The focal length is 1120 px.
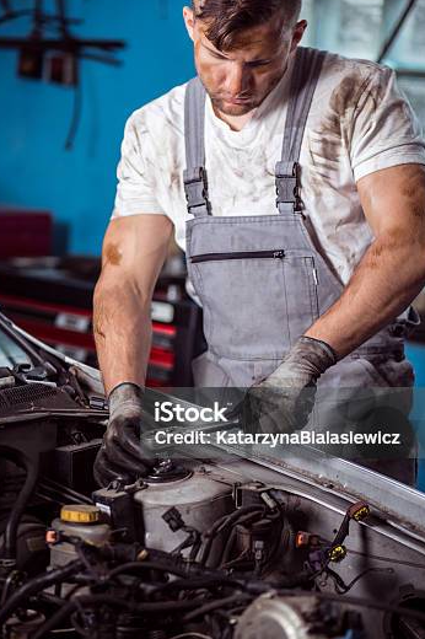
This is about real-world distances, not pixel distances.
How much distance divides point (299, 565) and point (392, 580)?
0.17 meters

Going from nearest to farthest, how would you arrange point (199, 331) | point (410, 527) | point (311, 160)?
point (410, 527) → point (311, 160) → point (199, 331)

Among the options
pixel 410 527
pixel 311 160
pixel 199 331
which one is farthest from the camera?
pixel 199 331

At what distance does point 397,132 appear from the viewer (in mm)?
2400

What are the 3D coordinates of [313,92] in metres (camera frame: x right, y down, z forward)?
(0.23, -0.50, 2.49)

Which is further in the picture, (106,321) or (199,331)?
(199,331)

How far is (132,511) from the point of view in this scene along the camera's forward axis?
6.21ft

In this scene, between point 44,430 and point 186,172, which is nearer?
point 44,430

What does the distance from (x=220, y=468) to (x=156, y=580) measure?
382mm

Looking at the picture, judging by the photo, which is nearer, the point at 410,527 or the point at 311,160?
the point at 410,527

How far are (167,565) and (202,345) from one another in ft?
7.83

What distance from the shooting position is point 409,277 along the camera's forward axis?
2.32 metres

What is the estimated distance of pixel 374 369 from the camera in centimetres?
257

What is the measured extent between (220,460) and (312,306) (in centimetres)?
54

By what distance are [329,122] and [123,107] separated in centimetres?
276

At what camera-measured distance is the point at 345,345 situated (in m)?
2.30

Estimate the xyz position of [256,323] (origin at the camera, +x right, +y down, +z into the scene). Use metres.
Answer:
(0.10, 0.01, 2.60)

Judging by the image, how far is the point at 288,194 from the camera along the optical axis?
8.18ft

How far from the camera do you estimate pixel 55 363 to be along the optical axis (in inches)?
96.9

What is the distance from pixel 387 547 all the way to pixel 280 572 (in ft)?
0.64

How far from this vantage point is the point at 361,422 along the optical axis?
2.59 metres

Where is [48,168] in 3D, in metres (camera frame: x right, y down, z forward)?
(-0.80, -0.74, 5.48)

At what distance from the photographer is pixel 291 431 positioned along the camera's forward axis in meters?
2.18
